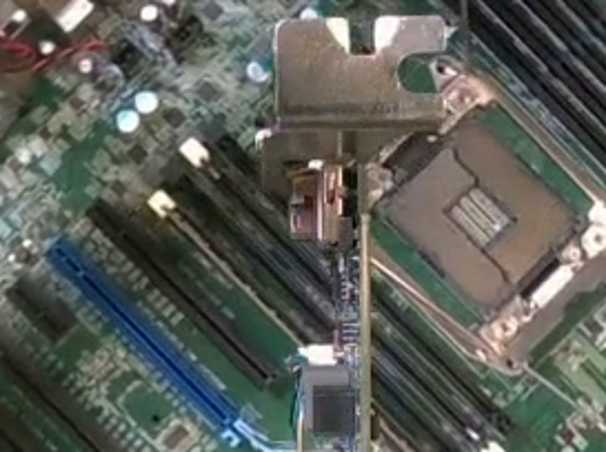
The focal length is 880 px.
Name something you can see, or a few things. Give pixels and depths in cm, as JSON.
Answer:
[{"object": "CPU socket", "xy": [491, 222], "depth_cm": 31.8}]

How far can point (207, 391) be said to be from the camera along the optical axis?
304mm

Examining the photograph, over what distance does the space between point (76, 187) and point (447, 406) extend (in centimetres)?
15.5

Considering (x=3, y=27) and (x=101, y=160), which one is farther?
(x=101, y=160)

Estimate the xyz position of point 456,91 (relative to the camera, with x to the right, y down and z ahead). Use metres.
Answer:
(0.053, -0.046, 0.317)

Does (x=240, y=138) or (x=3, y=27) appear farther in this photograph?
(x=240, y=138)

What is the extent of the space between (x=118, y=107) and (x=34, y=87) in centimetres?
3.1

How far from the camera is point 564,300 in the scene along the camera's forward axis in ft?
1.014

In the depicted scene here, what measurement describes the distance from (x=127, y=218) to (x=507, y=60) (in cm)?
14.6

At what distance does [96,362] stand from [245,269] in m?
0.064

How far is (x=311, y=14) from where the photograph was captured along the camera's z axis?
313 millimetres

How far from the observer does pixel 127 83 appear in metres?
0.318

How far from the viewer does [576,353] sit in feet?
1.037

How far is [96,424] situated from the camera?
1.012 feet

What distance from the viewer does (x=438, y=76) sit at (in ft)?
1.052

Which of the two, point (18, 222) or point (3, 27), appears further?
point (18, 222)

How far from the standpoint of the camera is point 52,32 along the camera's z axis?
0.307 m

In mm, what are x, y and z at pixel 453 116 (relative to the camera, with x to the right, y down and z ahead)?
(53, -38, 317)
